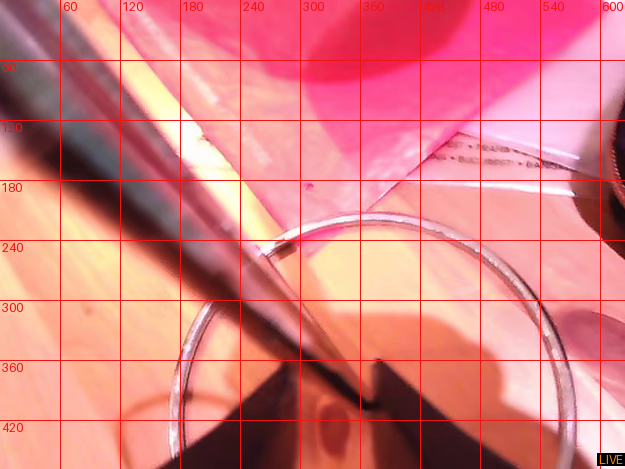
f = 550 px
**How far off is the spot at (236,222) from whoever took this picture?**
Somewhere near 9.0 inches.

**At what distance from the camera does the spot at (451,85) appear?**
Around 8.9 inches.

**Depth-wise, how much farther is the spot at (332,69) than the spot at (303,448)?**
Depth difference is 2.3 inches.

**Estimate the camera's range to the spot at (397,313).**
Maybe 7.8 inches.

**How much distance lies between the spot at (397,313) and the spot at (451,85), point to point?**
I get 3.8 inches.

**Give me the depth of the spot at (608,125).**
That's 8.2 inches.

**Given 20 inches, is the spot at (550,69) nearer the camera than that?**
yes

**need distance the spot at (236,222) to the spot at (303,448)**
The distance is about 3.6 inches.

